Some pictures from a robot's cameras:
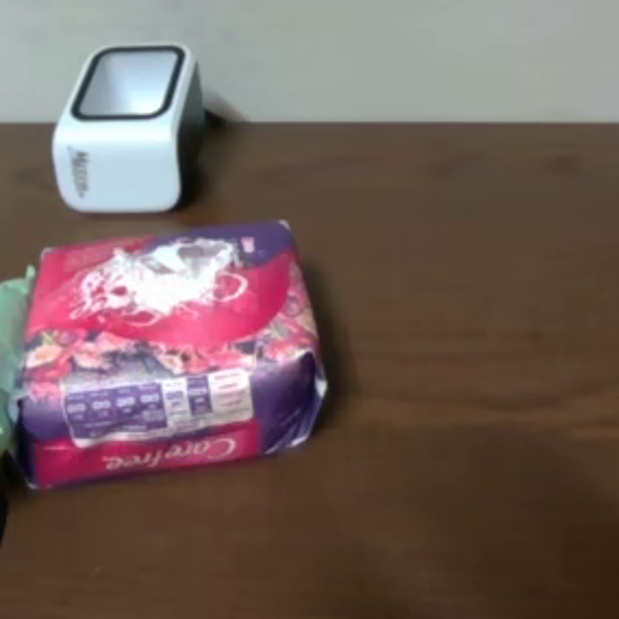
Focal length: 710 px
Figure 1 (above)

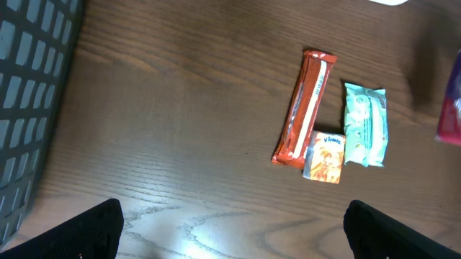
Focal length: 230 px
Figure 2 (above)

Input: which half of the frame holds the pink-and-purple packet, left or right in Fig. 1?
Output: left
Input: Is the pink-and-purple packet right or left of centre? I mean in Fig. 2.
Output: right
